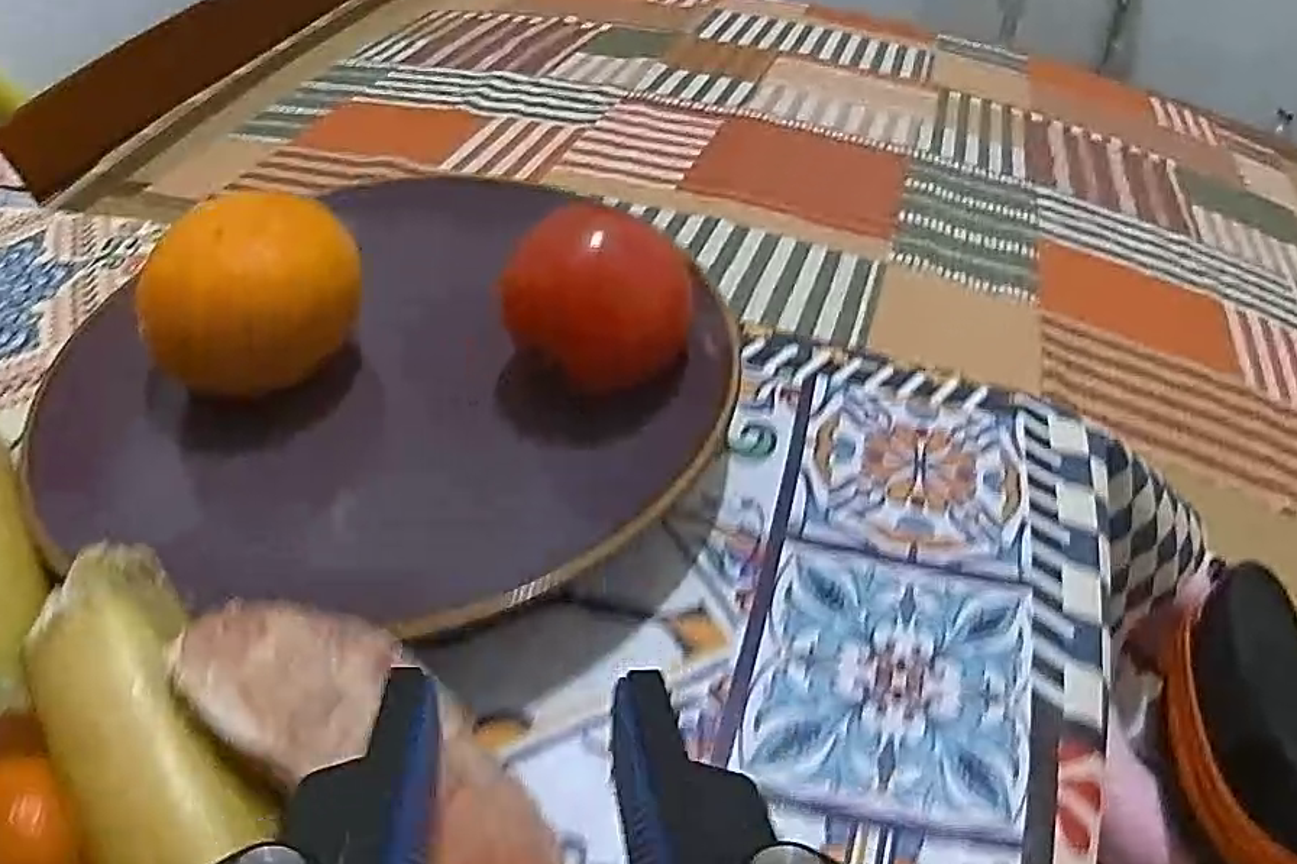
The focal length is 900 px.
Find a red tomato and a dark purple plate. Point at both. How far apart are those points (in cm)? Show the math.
Red tomato: pixel (594, 284), depth ≈ 20.8 cm
Dark purple plate: pixel (433, 481), depth ≈ 22.1 cm
Difference in the image plane ≈ 6.1 cm
Depth difference = 22.1 − 20.8 = 1.3 cm
Straight-line distance = √(difference in the image plane² + depth difference²) = √(6.1² + 1.3²) = 6.2 cm
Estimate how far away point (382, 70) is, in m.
0.945
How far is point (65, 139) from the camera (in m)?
0.781
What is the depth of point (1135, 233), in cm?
64.6
